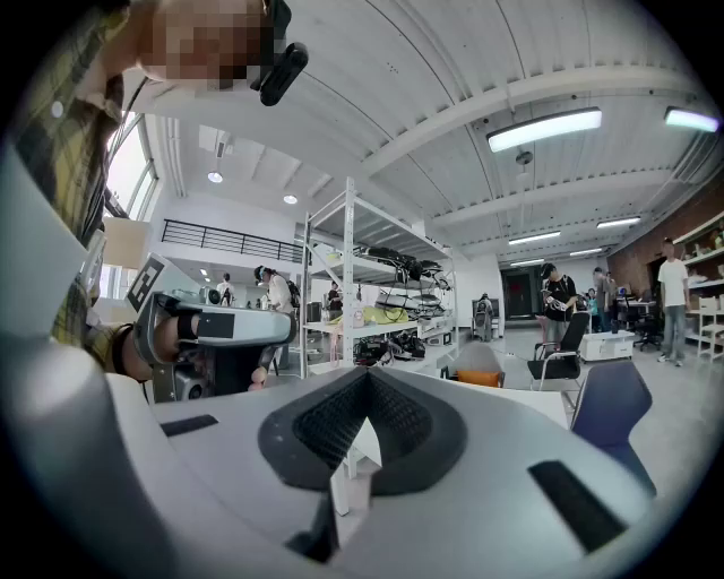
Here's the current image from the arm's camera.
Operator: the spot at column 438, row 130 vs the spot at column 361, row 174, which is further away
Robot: The spot at column 361, row 174.
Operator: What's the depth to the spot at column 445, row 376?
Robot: 4.3 ft.
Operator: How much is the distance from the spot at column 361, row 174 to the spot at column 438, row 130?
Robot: 3.4 ft.
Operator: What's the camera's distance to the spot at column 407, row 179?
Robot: 7.3 ft.
